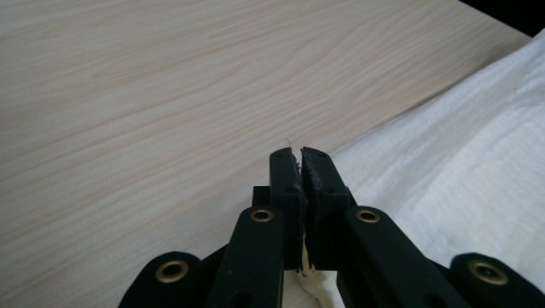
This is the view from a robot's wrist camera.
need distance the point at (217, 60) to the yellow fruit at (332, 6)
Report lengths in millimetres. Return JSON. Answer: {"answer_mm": null}
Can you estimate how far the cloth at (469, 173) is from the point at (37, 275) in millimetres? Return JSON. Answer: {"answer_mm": 256}
